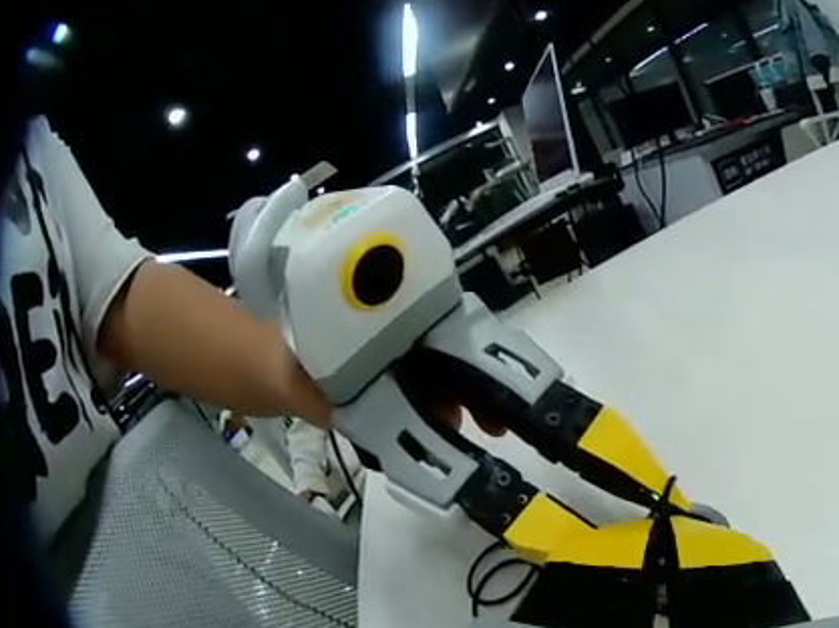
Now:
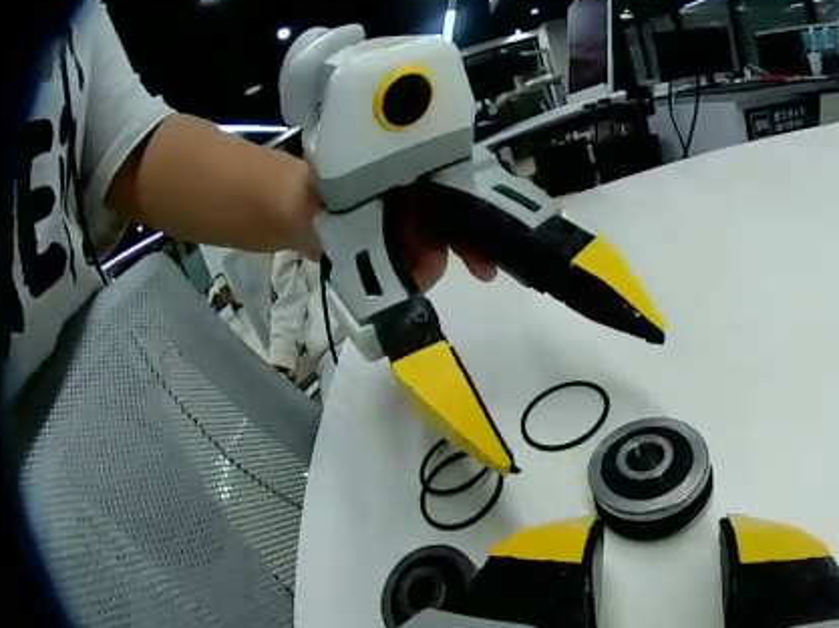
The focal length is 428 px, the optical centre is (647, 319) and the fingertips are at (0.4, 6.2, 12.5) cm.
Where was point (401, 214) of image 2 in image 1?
[410, 372]
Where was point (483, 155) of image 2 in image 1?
[472, 304]
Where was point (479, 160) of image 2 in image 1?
[469, 311]
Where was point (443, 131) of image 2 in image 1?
[425, 291]
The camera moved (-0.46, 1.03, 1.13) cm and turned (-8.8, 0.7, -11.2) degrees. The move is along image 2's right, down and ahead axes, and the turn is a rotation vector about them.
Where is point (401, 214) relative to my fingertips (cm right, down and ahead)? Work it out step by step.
In image 1: (410, 372)
Lens distortion: too large to triangulate
Depth by eye ~ 17.4 cm
Right of the camera ~ -11.7 cm
Down from the camera ~ -5.0 cm
Offset = (right, down, depth) - fingertips = (-11.7, -5.0, 17.4) - (0.4, 6.2, 12.5) = (-12.1, -11.2, 4.9) cm
Would the fingertips close on that exact spot? no
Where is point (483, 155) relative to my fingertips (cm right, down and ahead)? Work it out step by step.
In image 1: (472, 304)
Lens distortion: too large to triangulate
Depth by eye ~ 18.8 cm
Right of the camera ~ -8.0 cm
Down from the camera ~ -8.0 cm
Offset = (right, down, depth) - fingertips = (-8.0, -8.0, 18.8) - (0.4, 6.2, 12.5) = (-8.4, -14.2, 6.3) cm
Would the fingertips close on that exact spot? no
